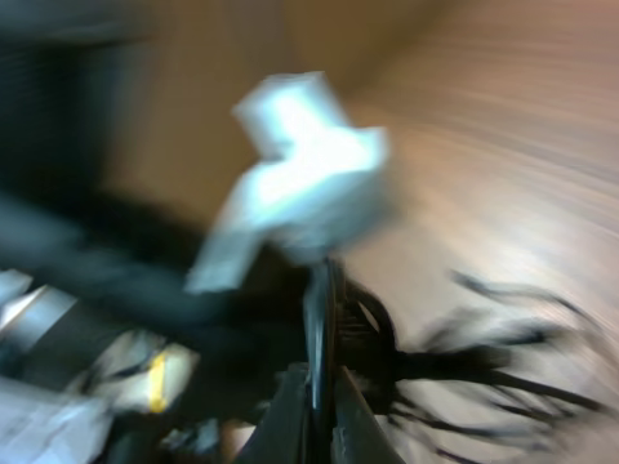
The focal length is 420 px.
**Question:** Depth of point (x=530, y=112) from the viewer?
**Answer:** about 486 mm

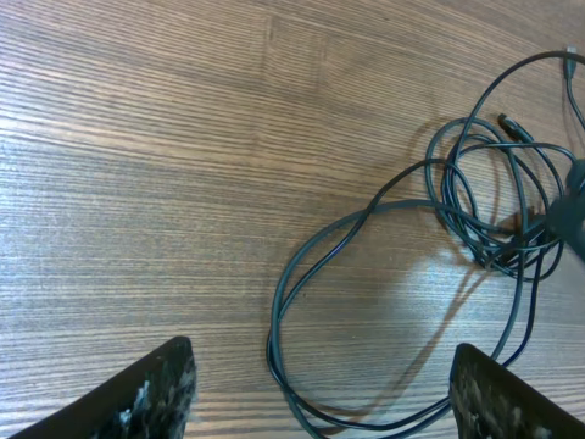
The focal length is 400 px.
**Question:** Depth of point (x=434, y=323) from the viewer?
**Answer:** about 271 mm

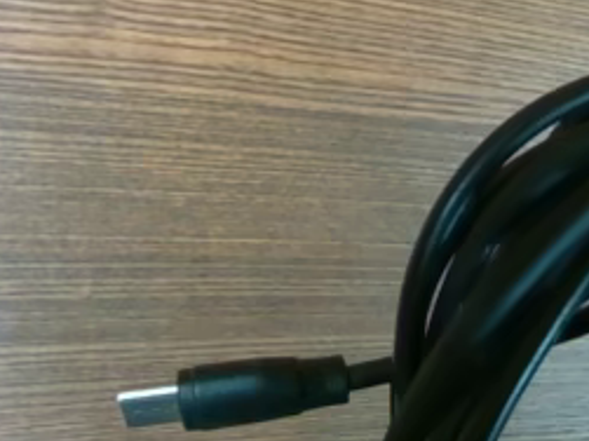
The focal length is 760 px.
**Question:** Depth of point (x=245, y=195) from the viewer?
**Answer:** about 259 mm

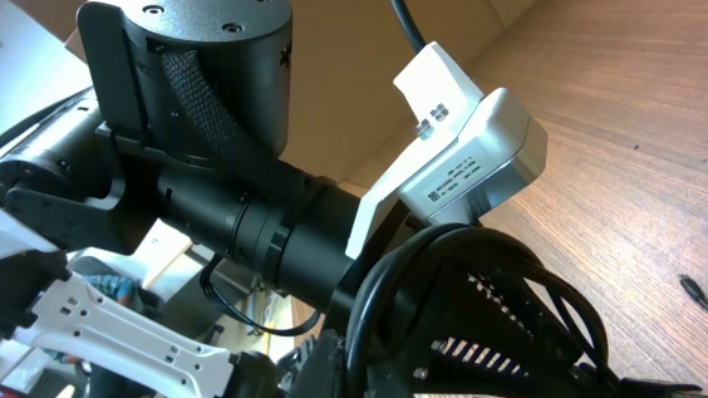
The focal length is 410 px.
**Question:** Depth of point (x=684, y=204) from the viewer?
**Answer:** about 385 mm

